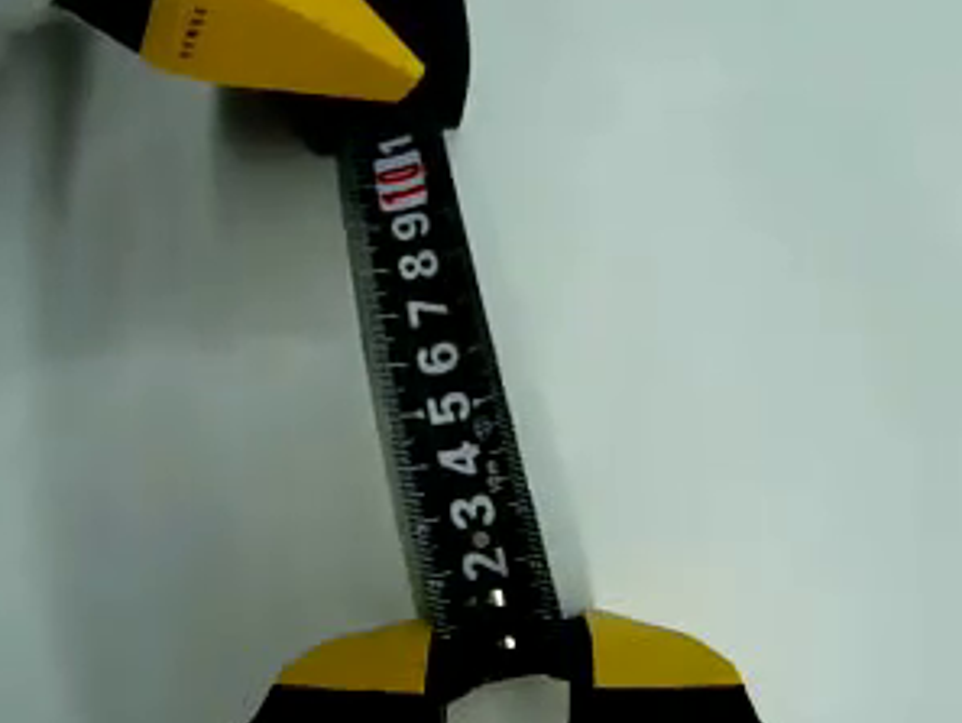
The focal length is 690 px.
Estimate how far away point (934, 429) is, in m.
0.133
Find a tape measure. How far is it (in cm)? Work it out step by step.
Position in the image: (455, 465)
Opposite edges: (379, 424), (502, 393)
Apparent span = sqrt((502 - 379)^2 + (424 - 393)^2) = 127 px
Actual span ≈ 2.2 cm
Distance from the camera = focal length * actual span / apparent span = 690 * 2.2 / 127 = 12.0 cm
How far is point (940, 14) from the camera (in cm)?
17.3
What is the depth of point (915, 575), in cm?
12.2
